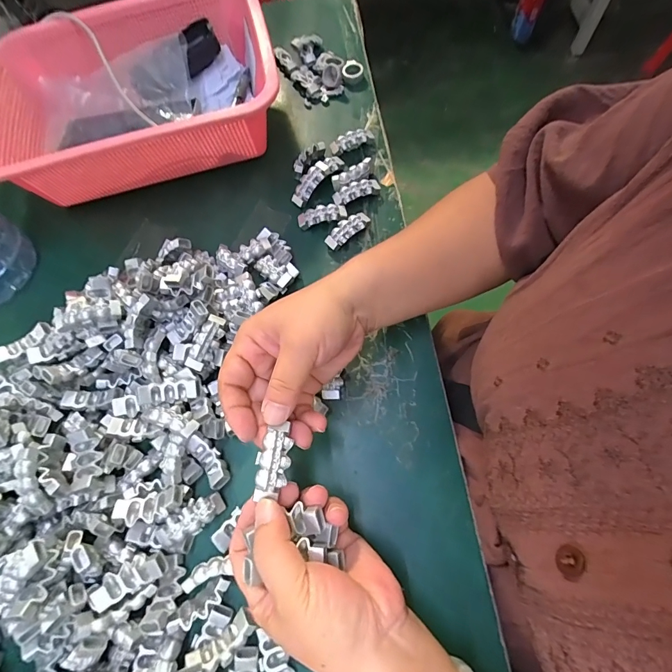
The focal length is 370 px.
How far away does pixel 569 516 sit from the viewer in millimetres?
178

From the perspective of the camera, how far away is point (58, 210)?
41.8 cm

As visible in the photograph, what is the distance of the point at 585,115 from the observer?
297 millimetres

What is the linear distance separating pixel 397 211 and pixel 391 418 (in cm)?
20.6

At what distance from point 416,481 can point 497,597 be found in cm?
9.1

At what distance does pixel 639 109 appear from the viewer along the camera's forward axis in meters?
0.216

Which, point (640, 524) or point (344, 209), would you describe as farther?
point (344, 209)

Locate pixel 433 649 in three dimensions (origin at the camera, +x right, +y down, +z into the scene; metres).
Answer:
(0.055, 0.177, 0.211)

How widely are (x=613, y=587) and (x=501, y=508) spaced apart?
2.49 inches

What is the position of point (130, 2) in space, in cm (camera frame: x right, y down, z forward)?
(-22.6, -36.7, 41.1)

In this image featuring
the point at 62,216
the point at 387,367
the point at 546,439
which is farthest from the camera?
the point at 62,216

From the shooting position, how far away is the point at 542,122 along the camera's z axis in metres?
0.293

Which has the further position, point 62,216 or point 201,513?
point 62,216

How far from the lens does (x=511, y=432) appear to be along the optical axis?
0.211 m

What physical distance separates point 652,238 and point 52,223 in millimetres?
525

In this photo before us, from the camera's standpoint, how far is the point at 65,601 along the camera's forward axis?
0.245 meters

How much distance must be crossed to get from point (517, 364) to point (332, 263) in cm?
20.2

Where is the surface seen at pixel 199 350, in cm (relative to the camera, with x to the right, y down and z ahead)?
(-11.2, 1.2, 30.7)

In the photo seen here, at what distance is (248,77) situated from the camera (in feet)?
1.439

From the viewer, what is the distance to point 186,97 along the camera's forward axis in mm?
400

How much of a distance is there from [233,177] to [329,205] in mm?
130

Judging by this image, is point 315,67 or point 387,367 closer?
point 387,367

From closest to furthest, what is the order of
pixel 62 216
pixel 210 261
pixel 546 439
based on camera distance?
pixel 546 439
pixel 210 261
pixel 62 216
